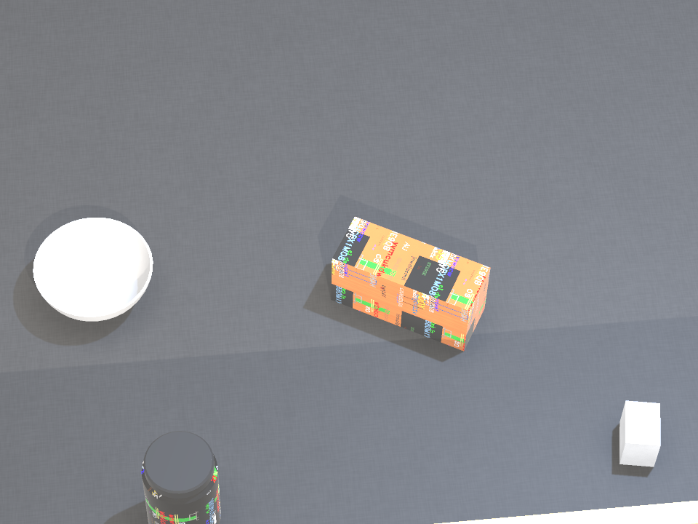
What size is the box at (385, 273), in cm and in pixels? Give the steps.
True size ≈ 18.2 cm
Opposite edges: (334, 254), (482, 311)
Size in pixels = √((482 − 334)² + (311 − 254)²) = 159 px
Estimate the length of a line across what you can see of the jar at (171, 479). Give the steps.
True size ≈ 7.7 cm
Opposite edges: (143, 481), (217, 476)
Size in pixels = √((217 − 143)² + (481 − 476)²) = 74 px
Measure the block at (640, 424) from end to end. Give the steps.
True size ≈ 7.0 cm
Opposite edges: (640, 402), (640, 465)
Size in pixels = 465 − 402 = 63 px
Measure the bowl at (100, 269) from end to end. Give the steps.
True size ≈ 13.4 cm
Opposite edges: (33, 269), (152, 269)
Size in pixels = 152 − 33 = 119 px
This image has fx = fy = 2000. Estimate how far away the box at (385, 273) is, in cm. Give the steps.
Depth = focal length × true size ÷ size in pixels = 2000 × 18.2 ÷ 159 = 228.9 cm
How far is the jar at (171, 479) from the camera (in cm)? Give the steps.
Depth = focal length × true size ÷ size in pixels = 2000 × 7.7 ÷ 74 = 208.1 cm
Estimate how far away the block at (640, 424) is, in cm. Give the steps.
Depth = focal length × true size ÷ size in pixels = 2000 × 7.0 ÷ 63 = 222.2 cm
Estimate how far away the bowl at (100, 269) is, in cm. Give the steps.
Depth = focal length × true size ÷ size in pixels = 2000 × 13.4 ÷ 119 = 225.2 cm
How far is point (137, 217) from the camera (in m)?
2.373
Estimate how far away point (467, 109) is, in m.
2.475
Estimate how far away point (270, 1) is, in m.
2.565
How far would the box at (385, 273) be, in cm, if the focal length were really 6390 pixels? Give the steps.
Depth = focal length × true size ÷ size in pixels = 6390 × 18.2 ÷ 159 = 731.4 cm
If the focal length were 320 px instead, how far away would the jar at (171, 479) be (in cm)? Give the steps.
Depth = focal length × true size ÷ size in pixels = 320 × 7.7 ÷ 74 = 33.3 cm
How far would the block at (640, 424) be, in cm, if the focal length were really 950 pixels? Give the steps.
Depth = focal length × true size ÷ size in pixels = 950 × 7.0 ÷ 63 = 105.6 cm
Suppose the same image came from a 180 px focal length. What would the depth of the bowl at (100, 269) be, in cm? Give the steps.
Depth = focal length × true size ÷ size in pixels = 180 × 13.4 ÷ 119 = 20.3 cm
